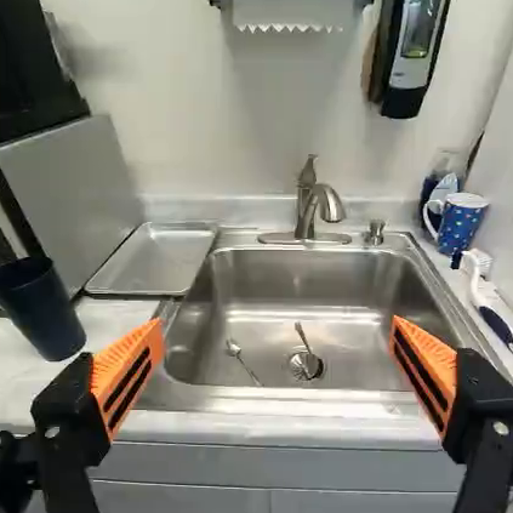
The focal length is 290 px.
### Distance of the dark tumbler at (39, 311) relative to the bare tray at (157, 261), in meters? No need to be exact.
0.30

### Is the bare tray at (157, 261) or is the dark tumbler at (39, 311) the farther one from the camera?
bare tray

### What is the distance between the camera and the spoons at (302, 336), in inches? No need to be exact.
30

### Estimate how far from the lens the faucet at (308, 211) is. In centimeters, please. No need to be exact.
69

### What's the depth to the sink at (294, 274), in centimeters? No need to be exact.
76

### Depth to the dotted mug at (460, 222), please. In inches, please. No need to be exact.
25

